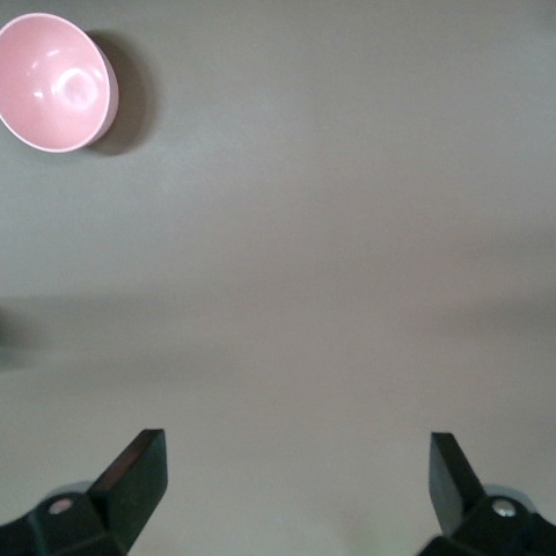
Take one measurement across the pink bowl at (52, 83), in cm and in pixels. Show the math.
Real span: about 13.1 cm
Edges: (7, 126), (91, 42)
Span in pixels = sqrt((91 - 7)^2 + (126 - 42)^2) = 119 px
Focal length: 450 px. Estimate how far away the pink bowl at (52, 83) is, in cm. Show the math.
Depth = focal length * real span / span in pixels = 450 * 13.1 / 119 = 49.5 cm
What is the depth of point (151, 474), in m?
0.14
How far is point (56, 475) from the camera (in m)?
0.66
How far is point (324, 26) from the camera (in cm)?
47.9
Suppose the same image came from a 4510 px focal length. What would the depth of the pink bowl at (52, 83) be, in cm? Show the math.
Depth = focal length * real span / span in pixels = 4510 * 13.1 / 119 = 496.5 cm
